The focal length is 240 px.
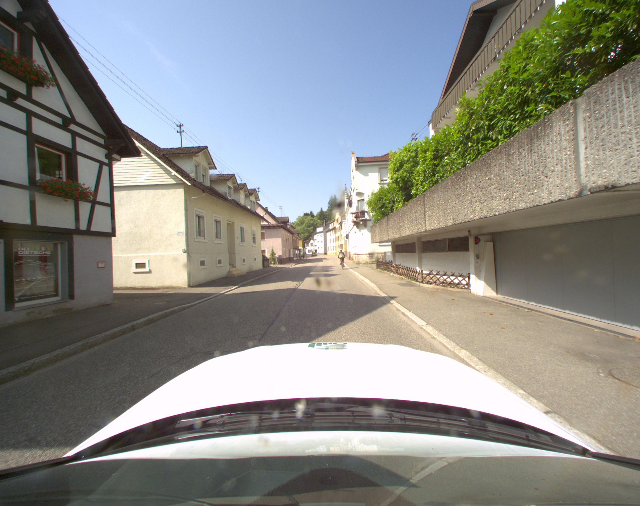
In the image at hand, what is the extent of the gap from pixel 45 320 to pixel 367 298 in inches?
346

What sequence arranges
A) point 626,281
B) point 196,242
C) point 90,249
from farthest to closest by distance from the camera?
point 196,242 → point 90,249 → point 626,281

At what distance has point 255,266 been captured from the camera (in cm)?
2290

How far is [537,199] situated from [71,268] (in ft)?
37.4

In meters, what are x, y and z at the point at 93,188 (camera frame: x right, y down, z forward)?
(-7.45, -2.01, 7.73)

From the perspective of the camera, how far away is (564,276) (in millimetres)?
5656

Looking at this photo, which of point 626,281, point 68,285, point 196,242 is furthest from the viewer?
point 196,242

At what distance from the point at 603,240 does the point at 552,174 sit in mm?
2681

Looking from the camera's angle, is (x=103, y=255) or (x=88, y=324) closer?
(x=88, y=324)

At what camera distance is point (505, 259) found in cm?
755

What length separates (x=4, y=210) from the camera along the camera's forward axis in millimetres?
5617

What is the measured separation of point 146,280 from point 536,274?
51.9ft

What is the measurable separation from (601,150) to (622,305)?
3.54 m

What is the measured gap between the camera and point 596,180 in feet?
9.91

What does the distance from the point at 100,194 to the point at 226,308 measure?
5727mm

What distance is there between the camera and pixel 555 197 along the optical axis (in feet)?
11.7

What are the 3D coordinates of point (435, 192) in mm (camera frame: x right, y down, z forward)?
(3414, -1788, 7390)

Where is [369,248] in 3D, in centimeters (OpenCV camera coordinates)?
(484, -30, 2603)

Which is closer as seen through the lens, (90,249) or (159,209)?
(90,249)

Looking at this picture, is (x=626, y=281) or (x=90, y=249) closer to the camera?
(x=626, y=281)

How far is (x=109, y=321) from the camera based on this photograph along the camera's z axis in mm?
6073

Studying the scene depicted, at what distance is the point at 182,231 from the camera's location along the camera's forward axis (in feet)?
39.9

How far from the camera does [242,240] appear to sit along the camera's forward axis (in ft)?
66.7
